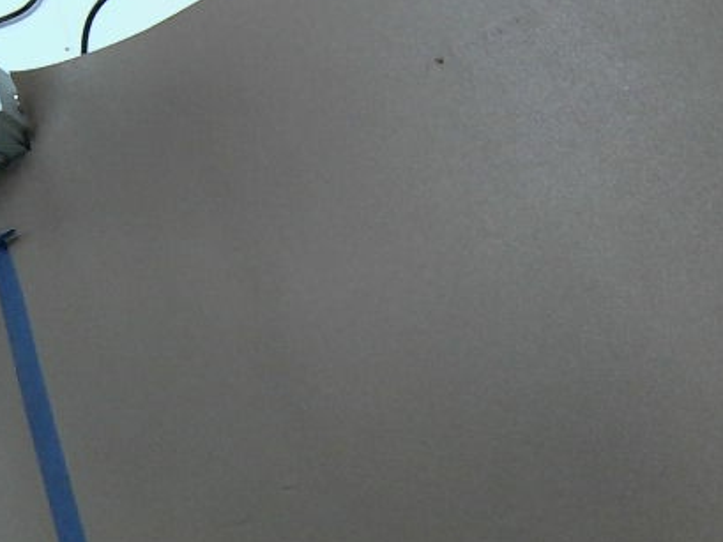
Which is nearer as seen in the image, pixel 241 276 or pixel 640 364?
pixel 640 364

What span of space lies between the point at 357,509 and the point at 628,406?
0.293 ft

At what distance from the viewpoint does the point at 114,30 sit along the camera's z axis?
47.7 centimetres

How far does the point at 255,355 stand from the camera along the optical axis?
0.925 feet

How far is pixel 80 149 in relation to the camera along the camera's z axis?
0.325m

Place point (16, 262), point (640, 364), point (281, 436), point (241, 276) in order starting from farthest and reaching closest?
1. point (16, 262)
2. point (241, 276)
3. point (281, 436)
4. point (640, 364)

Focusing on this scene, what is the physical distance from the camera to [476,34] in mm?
297

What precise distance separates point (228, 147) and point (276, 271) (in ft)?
0.179

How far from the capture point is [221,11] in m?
0.328

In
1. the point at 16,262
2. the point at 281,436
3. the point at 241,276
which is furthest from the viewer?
the point at 16,262

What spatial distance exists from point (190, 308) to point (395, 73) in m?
0.114

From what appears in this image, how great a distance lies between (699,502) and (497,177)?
0.119m

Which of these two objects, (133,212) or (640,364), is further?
(133,212)

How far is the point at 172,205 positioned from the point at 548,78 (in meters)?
0.144

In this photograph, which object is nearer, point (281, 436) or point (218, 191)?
point (281, 436)

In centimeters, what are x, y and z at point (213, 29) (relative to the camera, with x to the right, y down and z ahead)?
(-5.9, -9.7, 32.7)

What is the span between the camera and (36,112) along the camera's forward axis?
12.94 inches

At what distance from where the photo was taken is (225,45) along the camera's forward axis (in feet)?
1.060

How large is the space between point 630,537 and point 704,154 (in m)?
0.122

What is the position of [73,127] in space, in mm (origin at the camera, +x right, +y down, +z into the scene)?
(-116, -58, 328)

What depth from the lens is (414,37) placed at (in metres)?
0.303

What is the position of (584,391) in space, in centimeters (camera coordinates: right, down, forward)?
(6.8, 3.7, 25.2)

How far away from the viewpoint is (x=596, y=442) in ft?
0.808
